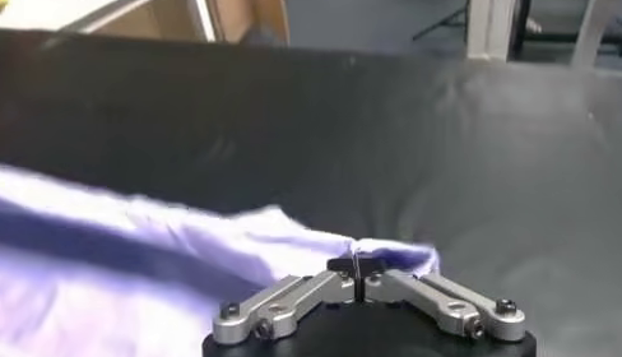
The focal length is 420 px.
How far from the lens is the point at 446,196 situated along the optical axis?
1.169 feet

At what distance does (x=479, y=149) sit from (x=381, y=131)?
0.327ft

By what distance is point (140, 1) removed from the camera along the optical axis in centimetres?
105.7

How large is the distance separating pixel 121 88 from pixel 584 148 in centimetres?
56.1

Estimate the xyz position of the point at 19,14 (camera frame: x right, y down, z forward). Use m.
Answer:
(-0.621, -0.350, 0.911)

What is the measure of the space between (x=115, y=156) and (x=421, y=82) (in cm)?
35.9

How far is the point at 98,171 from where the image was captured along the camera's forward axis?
17.73 inches

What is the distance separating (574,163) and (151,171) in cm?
40.8

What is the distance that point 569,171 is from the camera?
35.9 centimetres

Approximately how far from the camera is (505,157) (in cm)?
38.2

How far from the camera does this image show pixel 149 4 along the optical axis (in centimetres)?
231.8

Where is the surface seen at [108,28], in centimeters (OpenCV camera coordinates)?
(-117.2, -87.2, 246.3)

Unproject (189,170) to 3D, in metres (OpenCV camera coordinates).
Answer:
(-0.122, -0.009, 0.430)

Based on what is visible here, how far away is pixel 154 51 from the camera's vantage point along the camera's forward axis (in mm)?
655

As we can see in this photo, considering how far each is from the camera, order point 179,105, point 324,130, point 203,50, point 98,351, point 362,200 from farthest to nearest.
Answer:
point 203,50
point 179,105
point 324,130
point 362,200
point 98,351

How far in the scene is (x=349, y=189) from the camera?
380mm

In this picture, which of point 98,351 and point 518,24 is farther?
point 518,24

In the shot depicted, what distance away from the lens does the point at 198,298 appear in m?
0.294

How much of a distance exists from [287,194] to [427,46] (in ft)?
6.981

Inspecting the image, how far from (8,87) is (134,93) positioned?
0.723 feet

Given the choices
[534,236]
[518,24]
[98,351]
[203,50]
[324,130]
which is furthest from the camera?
[518,24]

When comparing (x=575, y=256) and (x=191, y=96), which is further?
(x=191, y=96)

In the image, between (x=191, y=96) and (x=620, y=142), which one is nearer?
(x=620, y=142)
